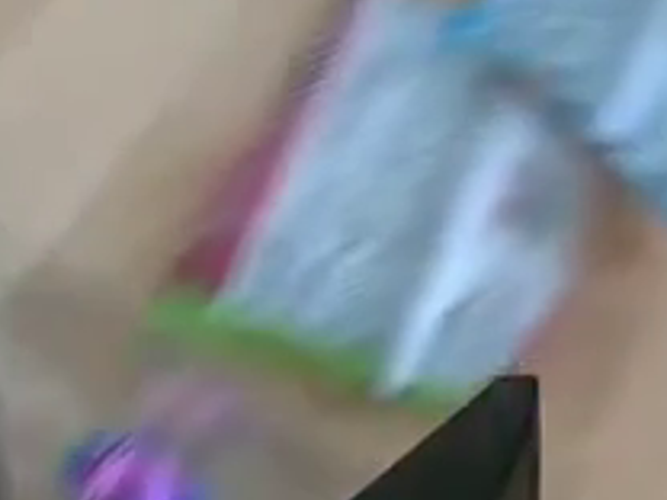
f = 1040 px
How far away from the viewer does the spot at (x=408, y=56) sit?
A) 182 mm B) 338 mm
B) 338 mm
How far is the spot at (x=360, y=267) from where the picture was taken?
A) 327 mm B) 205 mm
A) 327 mm
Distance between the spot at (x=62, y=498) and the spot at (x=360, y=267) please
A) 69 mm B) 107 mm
B) 107 mm
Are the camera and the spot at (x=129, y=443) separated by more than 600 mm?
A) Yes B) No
B) No
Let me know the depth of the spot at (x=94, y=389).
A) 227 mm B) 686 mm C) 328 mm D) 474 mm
C) 328 mm
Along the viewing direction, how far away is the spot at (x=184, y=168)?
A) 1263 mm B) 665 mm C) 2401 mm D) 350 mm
D) 350 mm
